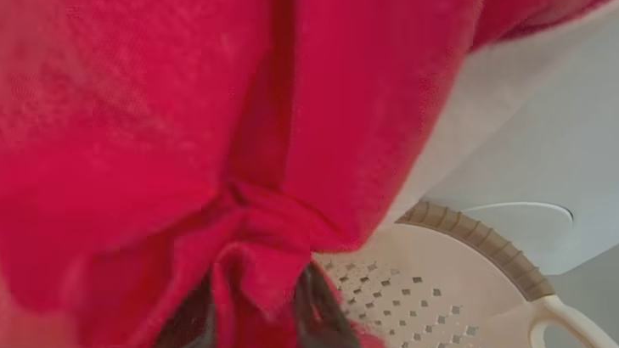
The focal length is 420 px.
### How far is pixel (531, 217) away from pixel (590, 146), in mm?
Approx. 69mm

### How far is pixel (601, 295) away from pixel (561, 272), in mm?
Approx. 43mm

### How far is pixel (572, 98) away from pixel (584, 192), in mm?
Approx. 98mm

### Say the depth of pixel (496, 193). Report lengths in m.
Approx. 0.259m

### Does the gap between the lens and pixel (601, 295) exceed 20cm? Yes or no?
Yes

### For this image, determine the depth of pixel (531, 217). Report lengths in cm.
Approx. 28.4cm

